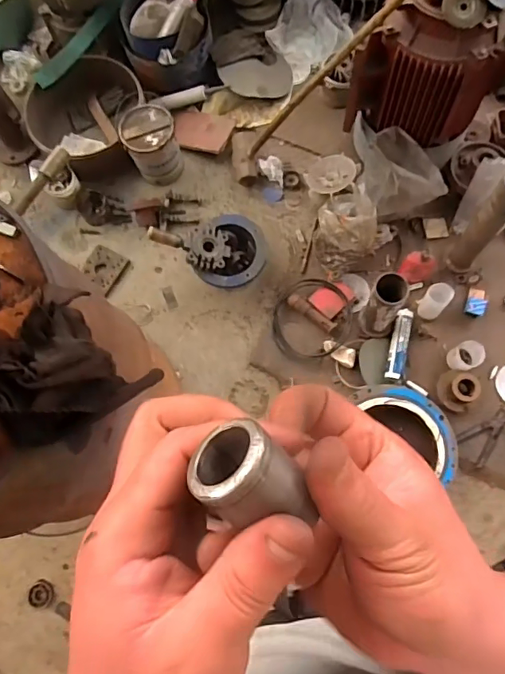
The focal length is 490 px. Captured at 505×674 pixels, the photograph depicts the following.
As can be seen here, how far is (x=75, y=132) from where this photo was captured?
1.901 m

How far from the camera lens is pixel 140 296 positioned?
5.479 feet

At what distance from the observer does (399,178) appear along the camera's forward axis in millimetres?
1480

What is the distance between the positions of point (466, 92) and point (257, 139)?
26.57 inches

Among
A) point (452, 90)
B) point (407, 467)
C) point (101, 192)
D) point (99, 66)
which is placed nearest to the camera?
point (407, 467)

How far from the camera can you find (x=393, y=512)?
20.0 cm

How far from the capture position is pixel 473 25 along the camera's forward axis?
1182 millimetres

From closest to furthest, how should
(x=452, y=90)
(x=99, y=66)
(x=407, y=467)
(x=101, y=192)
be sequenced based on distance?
(x=407, y=467) → (x=452, y=90) → (x=101, y=192) → (x=99, y=66)

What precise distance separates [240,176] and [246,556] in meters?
1.705

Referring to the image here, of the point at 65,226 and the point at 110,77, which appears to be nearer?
the point at 65,226

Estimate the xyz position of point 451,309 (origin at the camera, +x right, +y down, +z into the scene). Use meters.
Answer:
(0.642, -0.088, 1.597)

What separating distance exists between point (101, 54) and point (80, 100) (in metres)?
0.190

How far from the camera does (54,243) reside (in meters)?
1.798

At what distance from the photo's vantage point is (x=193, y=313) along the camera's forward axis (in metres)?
1.671

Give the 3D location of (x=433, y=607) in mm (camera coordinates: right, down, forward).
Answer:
(72, 108, 197)

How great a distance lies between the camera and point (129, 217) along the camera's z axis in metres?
1.807

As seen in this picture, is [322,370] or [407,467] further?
[322,370]

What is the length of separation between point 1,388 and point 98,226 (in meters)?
1.177

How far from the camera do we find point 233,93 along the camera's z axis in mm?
1837

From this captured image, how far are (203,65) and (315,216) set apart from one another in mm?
739

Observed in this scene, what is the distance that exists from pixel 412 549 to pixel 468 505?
143.1 cm

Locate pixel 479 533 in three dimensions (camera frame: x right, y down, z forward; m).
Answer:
(0.663, 0.571, 1.441)
